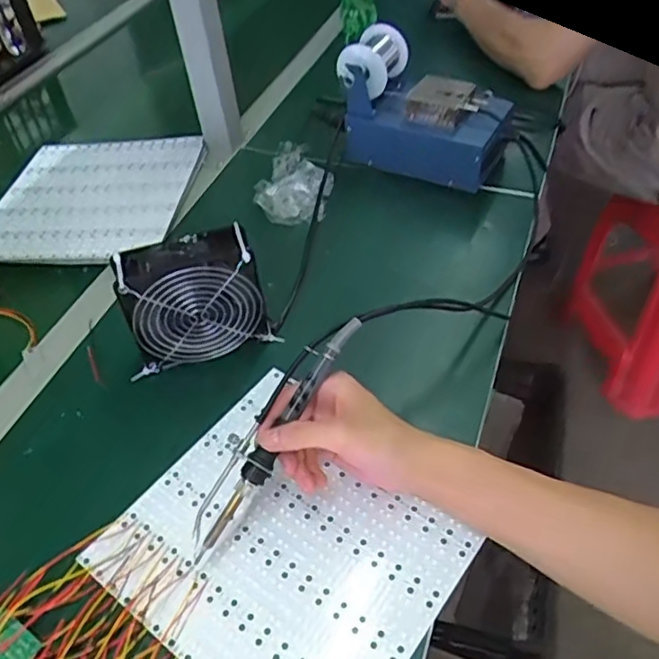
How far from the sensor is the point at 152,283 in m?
0.532

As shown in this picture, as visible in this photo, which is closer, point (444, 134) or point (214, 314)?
point (214, 314)

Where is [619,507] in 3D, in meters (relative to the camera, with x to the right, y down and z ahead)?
(0.194, 0.120, 0.422)

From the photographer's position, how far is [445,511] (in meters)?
0.487

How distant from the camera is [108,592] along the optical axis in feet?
1.504

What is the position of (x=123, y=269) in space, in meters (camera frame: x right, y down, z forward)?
(-0.173, -0.050, 0.528)

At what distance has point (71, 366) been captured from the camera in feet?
1.955

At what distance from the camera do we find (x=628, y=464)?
4.806 ft

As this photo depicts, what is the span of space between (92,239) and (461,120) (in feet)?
1.459

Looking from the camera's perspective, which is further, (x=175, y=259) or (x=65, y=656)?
(x=175, y=259)

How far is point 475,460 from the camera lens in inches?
18.29

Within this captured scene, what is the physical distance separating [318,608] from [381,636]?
48 millimetres

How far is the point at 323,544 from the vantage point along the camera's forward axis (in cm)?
48.0

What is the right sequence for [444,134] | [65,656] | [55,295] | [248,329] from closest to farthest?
[65,656] → [248,329] → [444,134] → [55,295]

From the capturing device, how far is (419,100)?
0.771 m

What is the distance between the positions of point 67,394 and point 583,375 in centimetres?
113.2

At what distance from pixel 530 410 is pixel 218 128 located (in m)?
0.966

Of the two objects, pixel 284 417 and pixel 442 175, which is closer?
pixel 284 417

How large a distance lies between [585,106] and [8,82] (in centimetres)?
127.8

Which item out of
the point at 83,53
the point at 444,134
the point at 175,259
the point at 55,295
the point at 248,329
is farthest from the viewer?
the point at 83,53

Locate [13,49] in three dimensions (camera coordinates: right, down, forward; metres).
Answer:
(-0.550, -0.486, 1.094)

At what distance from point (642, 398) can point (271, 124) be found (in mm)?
1056

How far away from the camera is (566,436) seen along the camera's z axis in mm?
1450
